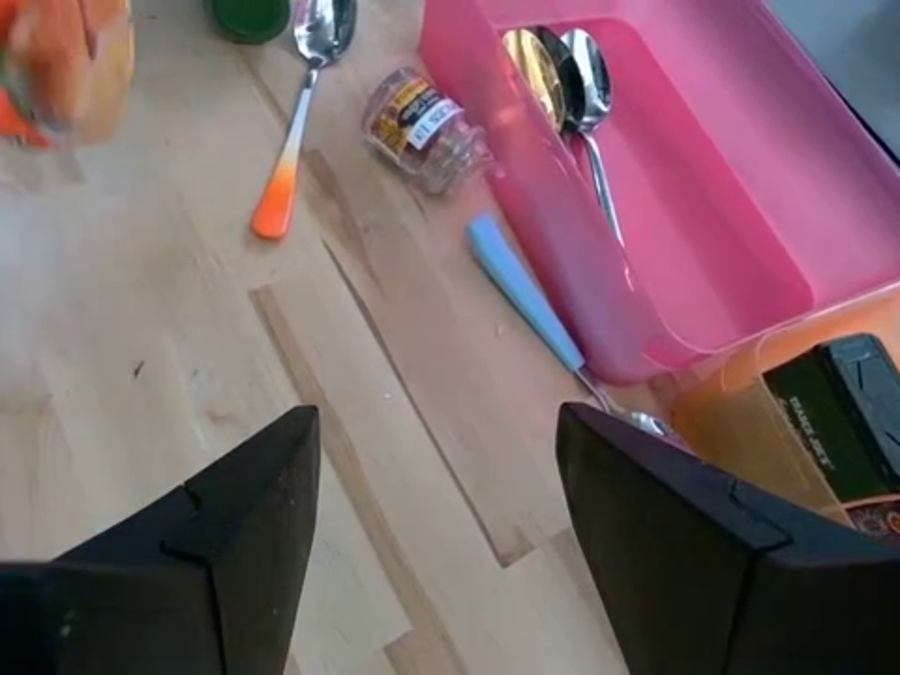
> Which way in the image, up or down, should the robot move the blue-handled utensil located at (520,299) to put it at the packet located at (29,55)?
up
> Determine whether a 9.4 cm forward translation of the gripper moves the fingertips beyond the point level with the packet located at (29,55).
yes
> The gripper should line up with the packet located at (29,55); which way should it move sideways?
left
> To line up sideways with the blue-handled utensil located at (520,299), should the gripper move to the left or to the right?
right
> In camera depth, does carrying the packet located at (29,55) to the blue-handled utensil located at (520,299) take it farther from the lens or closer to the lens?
farther
